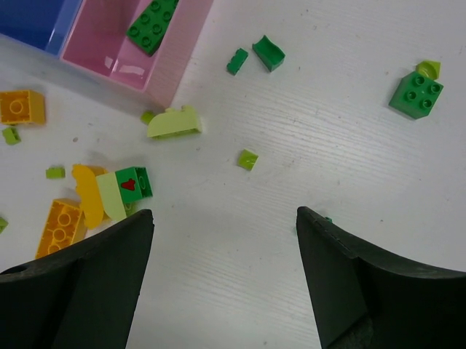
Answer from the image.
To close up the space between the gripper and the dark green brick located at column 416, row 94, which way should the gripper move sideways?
right

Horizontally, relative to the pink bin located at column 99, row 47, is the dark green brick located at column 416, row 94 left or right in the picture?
right

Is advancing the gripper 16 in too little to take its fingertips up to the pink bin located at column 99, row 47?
no

